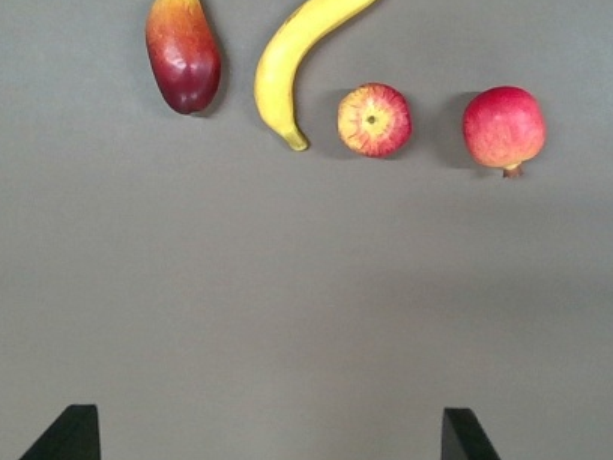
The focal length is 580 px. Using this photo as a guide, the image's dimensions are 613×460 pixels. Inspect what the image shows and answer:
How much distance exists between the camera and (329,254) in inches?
25.01

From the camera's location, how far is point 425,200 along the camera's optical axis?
0.618 m

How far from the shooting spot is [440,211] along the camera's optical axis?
0.619m

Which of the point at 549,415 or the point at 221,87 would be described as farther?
the point at 549,415

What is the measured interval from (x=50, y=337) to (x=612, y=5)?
2.298 ft

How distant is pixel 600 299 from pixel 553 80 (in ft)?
0.787

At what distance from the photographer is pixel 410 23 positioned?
585 millimetres

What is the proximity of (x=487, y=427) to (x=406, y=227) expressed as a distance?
25.0cm

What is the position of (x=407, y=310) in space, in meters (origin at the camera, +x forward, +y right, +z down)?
(0.642, 0.111, 0.088)

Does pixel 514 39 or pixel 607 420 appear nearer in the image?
pixel 514 39

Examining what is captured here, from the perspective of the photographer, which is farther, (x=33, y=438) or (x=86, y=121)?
(x=33, y=438)

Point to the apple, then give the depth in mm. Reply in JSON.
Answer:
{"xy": [374, 121], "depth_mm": 542}

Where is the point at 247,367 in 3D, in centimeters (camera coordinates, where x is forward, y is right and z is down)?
(66.6, -6.8, 15.6)

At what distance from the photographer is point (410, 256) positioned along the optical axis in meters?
0.630

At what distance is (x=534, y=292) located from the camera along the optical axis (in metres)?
0.629

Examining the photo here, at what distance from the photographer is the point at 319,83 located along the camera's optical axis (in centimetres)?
60.1

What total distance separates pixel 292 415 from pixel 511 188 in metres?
0.352

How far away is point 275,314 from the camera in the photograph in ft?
2.139
